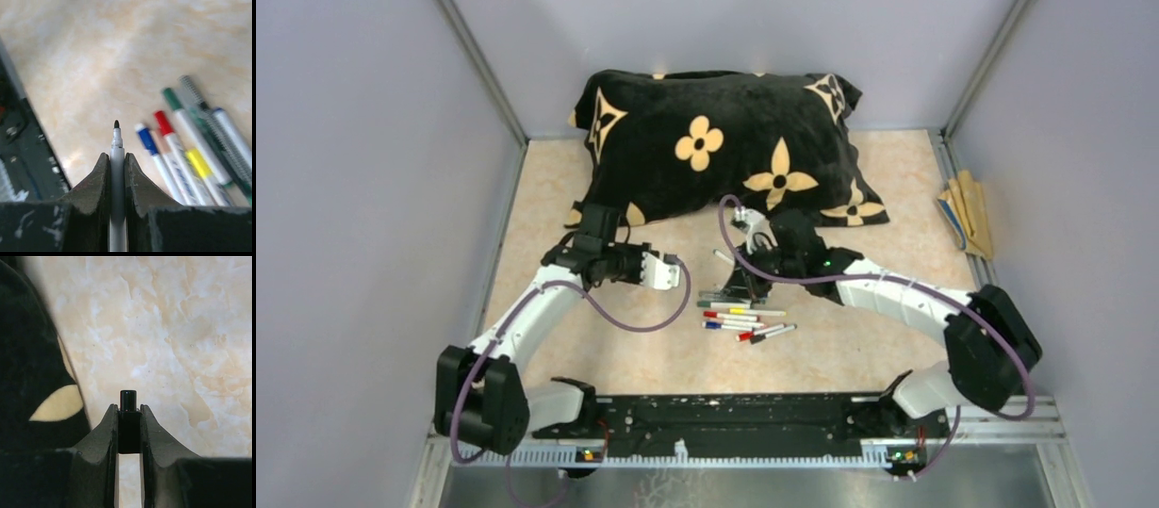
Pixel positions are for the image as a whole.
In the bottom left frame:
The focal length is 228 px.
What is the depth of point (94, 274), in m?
0.247
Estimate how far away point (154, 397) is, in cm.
26.1
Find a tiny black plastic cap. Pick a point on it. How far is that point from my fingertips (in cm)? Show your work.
Where the fingertips would meet: pixel (131, 411), depth ≈ 14.9 cm
Tiny black plastic cap: pixel (128, 400), depth ≈ 13.7 cm
Ahead = object depth - fingertip depth = 13.7 - 14.9 = -1.2 cm
Right of the fingertips ≈ -0.2 cm
Down from the fingertips ≈ -0.8 cm
Total distance = √(ahead² + right² + down²) = √((-1.2)² + (-0.2)² + (-0.8)²) = 1.5 cm
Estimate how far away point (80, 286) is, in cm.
26.3
